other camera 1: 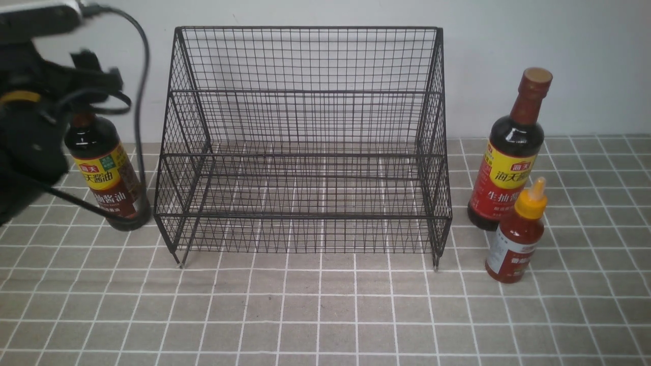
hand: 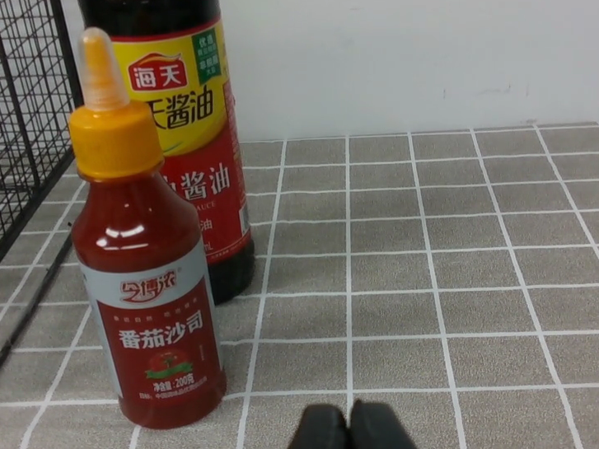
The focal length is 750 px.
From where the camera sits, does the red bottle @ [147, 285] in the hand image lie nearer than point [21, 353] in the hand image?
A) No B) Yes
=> B)
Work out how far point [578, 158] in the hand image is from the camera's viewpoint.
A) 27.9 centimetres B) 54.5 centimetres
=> B)
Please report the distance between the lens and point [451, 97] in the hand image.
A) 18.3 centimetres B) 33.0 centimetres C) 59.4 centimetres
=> C)
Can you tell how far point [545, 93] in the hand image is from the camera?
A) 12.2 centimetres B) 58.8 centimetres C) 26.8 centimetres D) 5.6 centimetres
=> B)
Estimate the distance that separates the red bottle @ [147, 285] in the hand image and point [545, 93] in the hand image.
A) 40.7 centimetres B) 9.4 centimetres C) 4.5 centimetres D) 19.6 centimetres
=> A)
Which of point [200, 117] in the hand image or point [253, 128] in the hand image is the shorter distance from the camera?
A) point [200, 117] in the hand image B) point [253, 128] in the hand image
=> A)
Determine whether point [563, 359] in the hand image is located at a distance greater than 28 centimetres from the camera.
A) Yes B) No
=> A)
